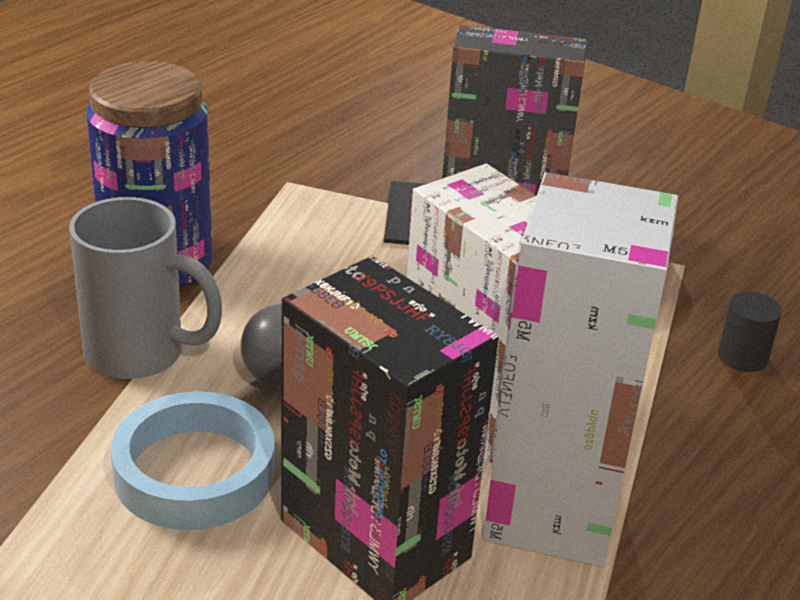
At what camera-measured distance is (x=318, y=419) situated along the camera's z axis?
2.262 ft

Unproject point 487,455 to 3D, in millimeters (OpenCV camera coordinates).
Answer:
(55, 98, 816)

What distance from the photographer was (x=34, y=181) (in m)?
1.069

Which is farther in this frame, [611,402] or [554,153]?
[554,153]

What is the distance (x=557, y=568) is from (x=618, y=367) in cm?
14.6

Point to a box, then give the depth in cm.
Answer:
(576,363), 67.2 cm

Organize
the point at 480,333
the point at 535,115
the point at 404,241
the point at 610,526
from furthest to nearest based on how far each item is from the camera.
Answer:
the point at 404,241
the point at 535,115
the point at 610,526
the point at 480,333

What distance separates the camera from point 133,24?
133.4 centimetres

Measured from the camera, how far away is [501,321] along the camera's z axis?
757mm

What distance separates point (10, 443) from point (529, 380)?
34.0 cm

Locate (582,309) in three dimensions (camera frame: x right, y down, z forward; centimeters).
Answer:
(9.2, 0.5, 65.3)

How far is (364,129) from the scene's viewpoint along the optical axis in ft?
3.854

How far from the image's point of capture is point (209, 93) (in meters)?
1.216

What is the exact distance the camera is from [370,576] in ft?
2.335

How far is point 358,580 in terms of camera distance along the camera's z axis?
72.3cm

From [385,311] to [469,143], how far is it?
0.915 feet

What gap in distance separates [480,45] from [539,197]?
23.4cm

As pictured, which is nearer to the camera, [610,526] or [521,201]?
[610,526]
